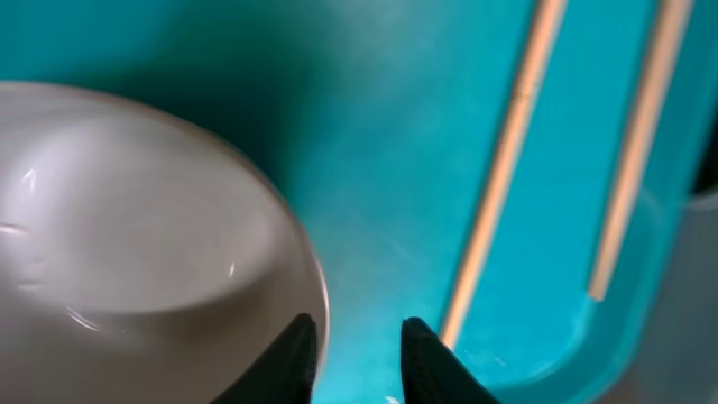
Pixel (136, 92) or pixel (533, 175): which one is farther away from the camera? Tell me briefly.
Pixel (533, 175).

Work out how far pixel (139, 23) is from the camera's viewpoint. Report lengths in mm. Tell me briefly.
Roughly 111 millimetres.

Is pixel (346, 137) less than 220 millimetres out from the lens?
Yes

Depth-wise, pixel (349, 272) or pixel (508, 64): which comes first? Tell me briefly.
Pixel (508, 64) sits closer.

How far apart are pixel (137, 46) and pixel (346, 137) in real space, point to point in mm? Tell me briefly.
That's roughly 72 millimetres.

